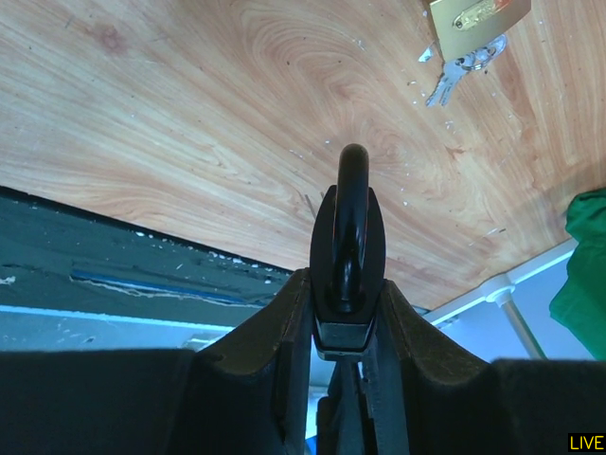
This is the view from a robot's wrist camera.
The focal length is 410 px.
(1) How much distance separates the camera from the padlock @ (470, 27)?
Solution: 21.8 cm
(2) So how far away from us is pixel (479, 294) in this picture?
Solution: 69.3 cm
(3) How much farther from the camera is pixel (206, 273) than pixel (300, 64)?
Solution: 16.3 cm
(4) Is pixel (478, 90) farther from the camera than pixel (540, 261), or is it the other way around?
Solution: pixel (540, 261)
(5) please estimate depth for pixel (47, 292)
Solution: 34.0 cm
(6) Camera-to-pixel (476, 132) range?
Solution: 32.6 cm
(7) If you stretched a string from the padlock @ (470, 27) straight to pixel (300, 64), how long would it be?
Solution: 9.7 cm
